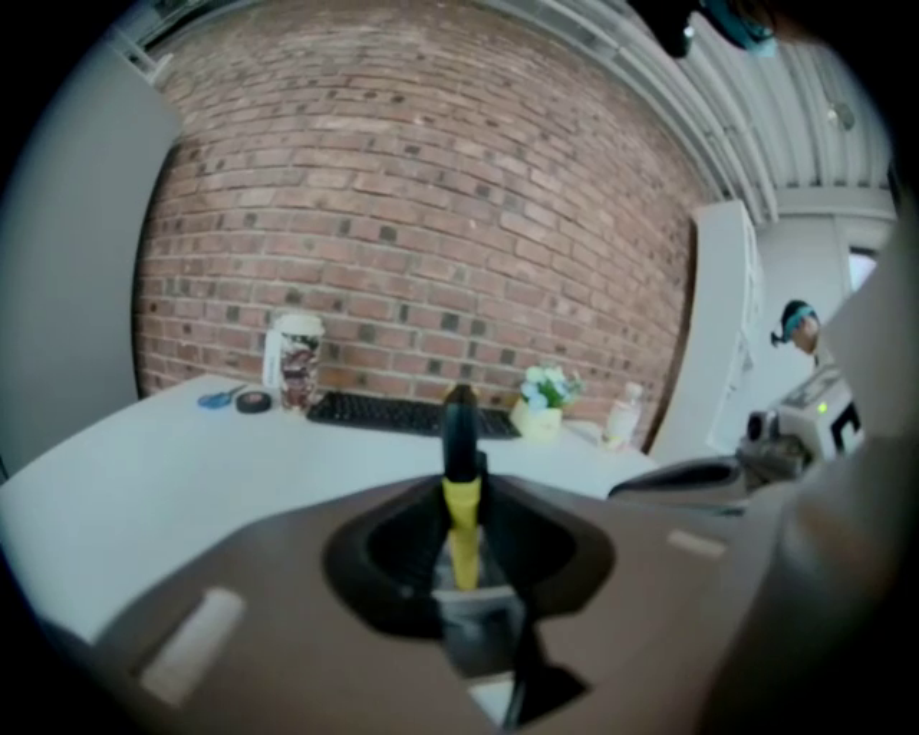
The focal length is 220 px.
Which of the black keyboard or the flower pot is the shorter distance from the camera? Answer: black keyboard
